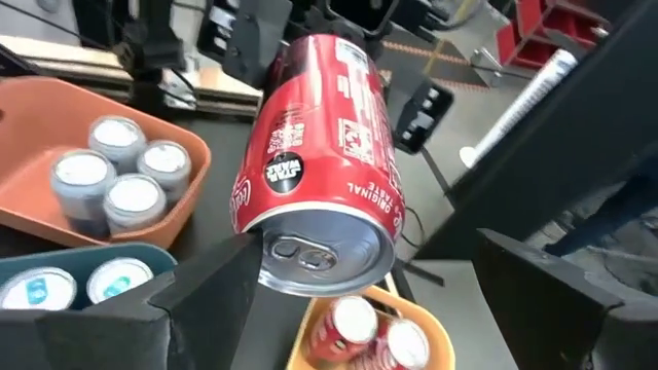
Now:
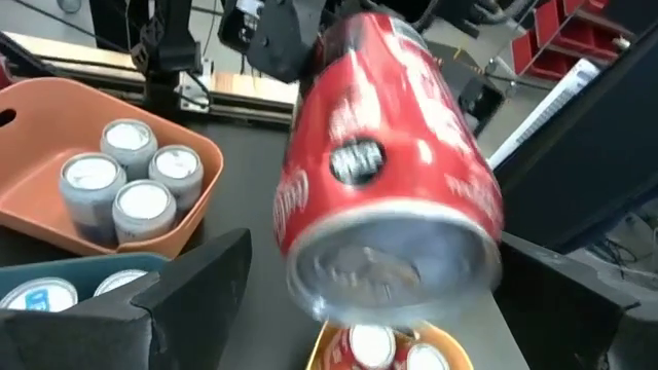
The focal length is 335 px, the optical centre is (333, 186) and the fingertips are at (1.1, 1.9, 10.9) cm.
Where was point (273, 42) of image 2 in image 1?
[243, 53]
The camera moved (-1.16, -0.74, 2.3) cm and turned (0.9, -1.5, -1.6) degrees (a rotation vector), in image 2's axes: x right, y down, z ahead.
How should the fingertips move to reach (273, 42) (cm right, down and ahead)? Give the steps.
Match in image 1: (243, 53)
Lens distortion: too large to triangulate
Estimated depth ≈ 18.5 cm
Right of the camera = (x - centre x) * depth / focal length = (273 - 333) * 18.5 / 335 = -3.3 cm
Down from the camera = (y - centre y) * depth / focal length = (42 - 186) * 18.5 / 335 = -8.0 cm
Offset = (right, down, depth) - fingertips = (-3.3, -8.0, 18.5) - (1.1, 1.9, 10.9) = (-4.4, -9.9, 7.6) cm
If I closed now, would that point be between the fingertips? no
